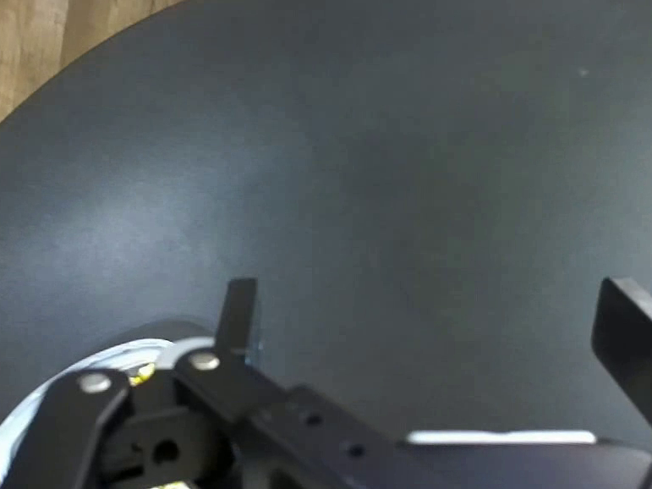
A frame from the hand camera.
Taking depth into account, point (401, 317) and point (593, 468) are 396 mm apart.
Of point (567, 128) and point (593, 468), the camera is closer to point (593, 468).
The distance separating point (567, 128) and point (494, 261) is roughly 116 mm.
Point (401, 317) lies at roughly 486 mm from the camera.
Point (494, 261) is at a depth of 486 mm.
The distance between the lens and point (543, 296) is 489 mm.
Point (352, 326) is at a depth of 485 mm.
Point (418, 417) has a depth from the camera of 491 mm.
